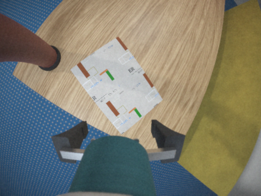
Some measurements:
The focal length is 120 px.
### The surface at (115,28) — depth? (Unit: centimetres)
41.1 centimetres.

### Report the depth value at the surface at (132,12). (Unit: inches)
16.7 inches.

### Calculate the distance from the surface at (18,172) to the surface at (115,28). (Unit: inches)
79.9 inches.

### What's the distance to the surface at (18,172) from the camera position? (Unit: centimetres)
95.6 centimetres.

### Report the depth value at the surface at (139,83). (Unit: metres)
0.450 metres.

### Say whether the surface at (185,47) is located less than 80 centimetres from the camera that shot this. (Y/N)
Y.

